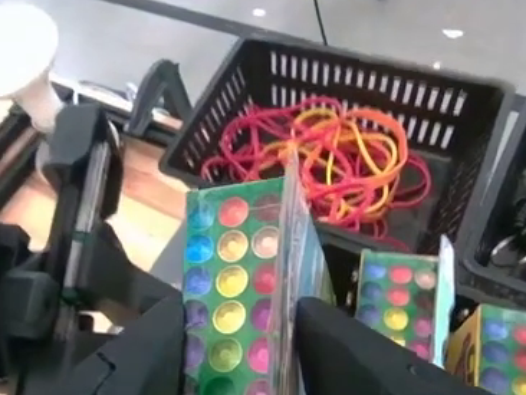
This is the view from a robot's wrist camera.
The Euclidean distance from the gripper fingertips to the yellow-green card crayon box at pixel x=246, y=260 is 1.5 centimeters.
